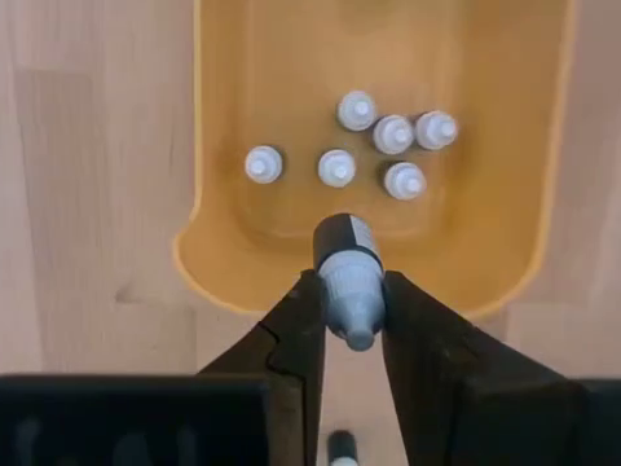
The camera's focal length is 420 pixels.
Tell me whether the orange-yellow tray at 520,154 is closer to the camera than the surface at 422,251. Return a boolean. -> True
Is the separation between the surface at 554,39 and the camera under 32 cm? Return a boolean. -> True
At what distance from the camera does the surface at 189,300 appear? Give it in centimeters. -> That's 24.5 cm.
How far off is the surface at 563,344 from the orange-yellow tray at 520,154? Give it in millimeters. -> Looks like 138 mm.
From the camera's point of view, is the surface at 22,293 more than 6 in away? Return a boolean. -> True
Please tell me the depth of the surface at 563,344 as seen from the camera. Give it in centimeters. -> The camera is 24.9 cm from the surface at 563,344.
